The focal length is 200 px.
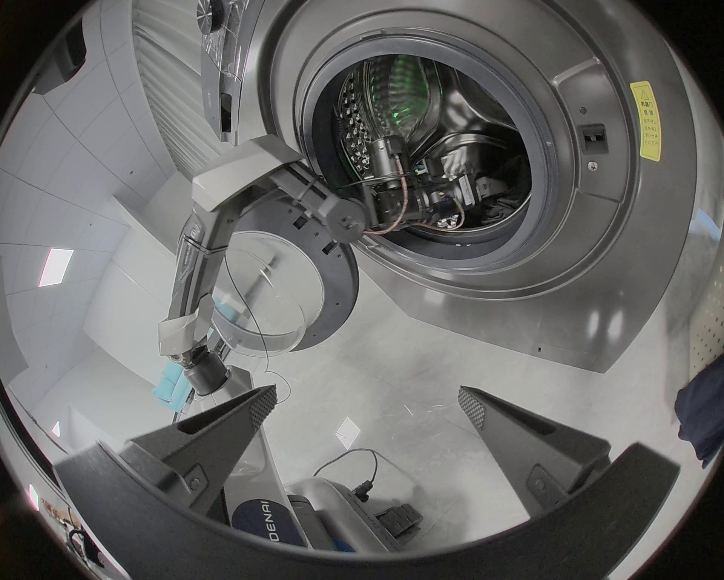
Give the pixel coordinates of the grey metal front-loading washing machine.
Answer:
[625,248]

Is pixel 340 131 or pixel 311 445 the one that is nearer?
pixel 340 131

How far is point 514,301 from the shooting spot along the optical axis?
258mm

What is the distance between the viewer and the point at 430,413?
1.488ft

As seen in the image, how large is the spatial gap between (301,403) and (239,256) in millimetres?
737

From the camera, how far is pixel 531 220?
5.86 inches

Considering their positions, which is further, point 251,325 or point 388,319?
point 388,319

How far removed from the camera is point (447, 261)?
0.30m

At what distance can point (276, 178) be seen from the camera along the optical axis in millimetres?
191

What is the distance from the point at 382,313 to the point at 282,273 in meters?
0.51

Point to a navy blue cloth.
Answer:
(701, 412)

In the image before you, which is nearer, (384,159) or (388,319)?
(384,159)

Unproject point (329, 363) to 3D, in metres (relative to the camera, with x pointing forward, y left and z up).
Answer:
(0.852, 0.146, -0.340)

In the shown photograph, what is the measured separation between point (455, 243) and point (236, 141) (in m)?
0.47

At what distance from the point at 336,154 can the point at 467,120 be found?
0.938 ft

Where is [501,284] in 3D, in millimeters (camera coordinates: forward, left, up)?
(257, -211, 6)

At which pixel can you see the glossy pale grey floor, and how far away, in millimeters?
[423, 377], 534 millimeters

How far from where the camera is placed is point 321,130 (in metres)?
0.23

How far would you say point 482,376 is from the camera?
42.3 cm

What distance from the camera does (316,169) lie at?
0.28m
